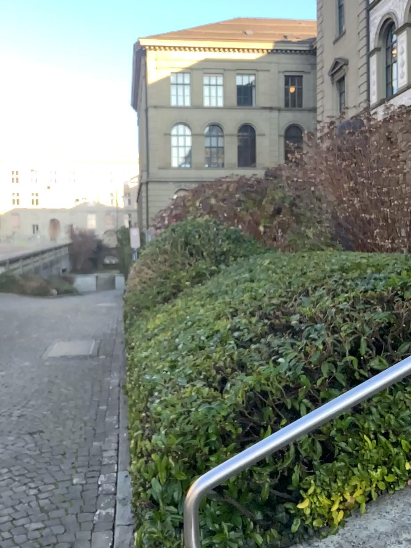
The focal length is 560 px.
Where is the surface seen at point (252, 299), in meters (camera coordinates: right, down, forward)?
(0.34, 0.18, 4.08)

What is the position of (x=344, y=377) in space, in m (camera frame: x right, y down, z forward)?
(0.60, 0.45, 2.45)

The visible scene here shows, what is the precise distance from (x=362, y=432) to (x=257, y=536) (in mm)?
634

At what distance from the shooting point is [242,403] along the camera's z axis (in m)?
2.46

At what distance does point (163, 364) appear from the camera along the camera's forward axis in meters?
3.60

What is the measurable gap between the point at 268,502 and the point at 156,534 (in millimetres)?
547

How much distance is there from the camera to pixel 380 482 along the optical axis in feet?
8.16

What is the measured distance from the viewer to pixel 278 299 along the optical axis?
3.78 m

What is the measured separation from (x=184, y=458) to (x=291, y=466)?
1.55 ft

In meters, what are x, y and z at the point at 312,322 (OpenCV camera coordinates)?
(0.56, 0.26, 2.95)

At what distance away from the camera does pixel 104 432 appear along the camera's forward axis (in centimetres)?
496

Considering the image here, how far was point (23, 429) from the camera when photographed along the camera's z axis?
495cm

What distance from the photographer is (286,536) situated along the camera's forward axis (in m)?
2.48

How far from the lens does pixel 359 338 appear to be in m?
2.60

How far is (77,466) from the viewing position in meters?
4.25

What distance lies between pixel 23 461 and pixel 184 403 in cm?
222
